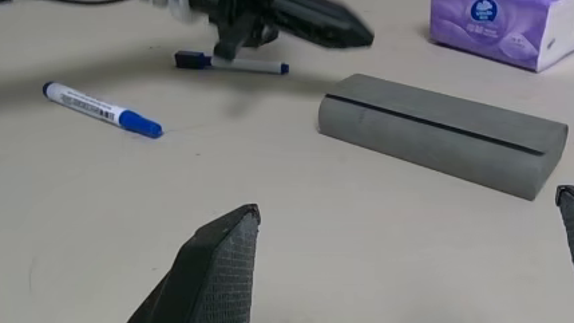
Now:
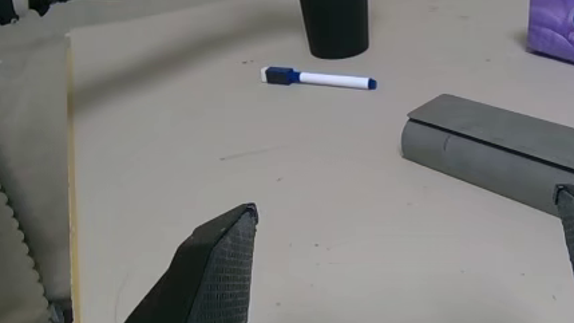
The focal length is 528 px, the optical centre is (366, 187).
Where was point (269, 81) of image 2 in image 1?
[179, 65]
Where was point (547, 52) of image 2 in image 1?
[448, 43]
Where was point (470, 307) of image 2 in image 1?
[392, 258]
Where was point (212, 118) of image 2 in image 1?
[120, 99]
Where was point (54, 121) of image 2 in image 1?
out of view
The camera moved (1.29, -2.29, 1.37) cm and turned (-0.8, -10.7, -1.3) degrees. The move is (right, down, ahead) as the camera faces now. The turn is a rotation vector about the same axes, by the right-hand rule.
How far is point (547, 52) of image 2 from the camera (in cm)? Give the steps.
In image 1: (448, 43)
Lens distortion: small
Corrected for the turn = (448, 43) rotated by (0.8, 10.7, 1.3) degrees = (557, 31)
Disparity in y = 31 - 52 = -21 px
Pixels from centre = 31 - 187 = -156 px
Depth = (focal length · move down - pixels from centre · move ahead) / disparity = (528 · (-2.29) - (-156) · 1.37) / (-21) = (-1209.12 - (-213.72)) / (-21) = -995.4 / (-21) = 47.4 cm
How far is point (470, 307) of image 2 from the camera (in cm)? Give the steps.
In image 1: (392, 258)
Lens distortion: small
Corrected for the turn = (392, 258) rotated by (0.8, 10.7, 1.3) degrees = (491, 254)
Disparity in y = 254 - 307 = -53 px
Pixels from centre = 254 - 187 = 67 px
Depth = (focal length · move down - pixels from centre · move ahead) / disparity = (528 · (-2.29) - 67 · 1.37) / (-53) = (-1209.12 - 91.79) / (-53) = -1300.91 / (-53) = 24.5 cm
